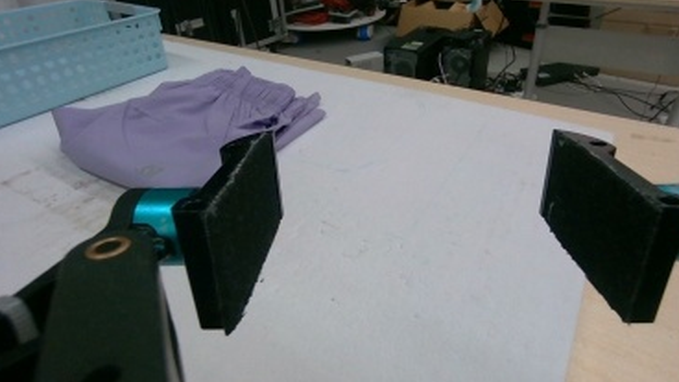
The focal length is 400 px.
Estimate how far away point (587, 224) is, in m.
0.093
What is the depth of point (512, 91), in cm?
212.0
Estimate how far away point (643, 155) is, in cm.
41.5
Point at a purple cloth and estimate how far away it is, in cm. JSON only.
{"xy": [144, 141], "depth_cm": 39.0}
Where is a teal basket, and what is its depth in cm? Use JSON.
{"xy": [74, 47], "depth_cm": 49.1}
